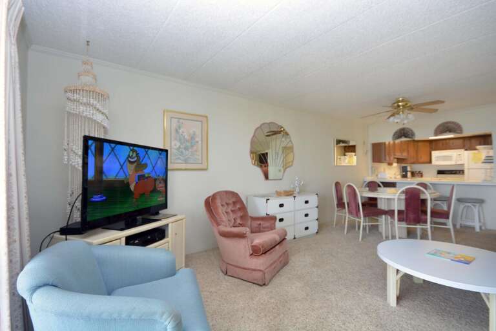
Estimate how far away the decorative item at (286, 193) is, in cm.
428.3
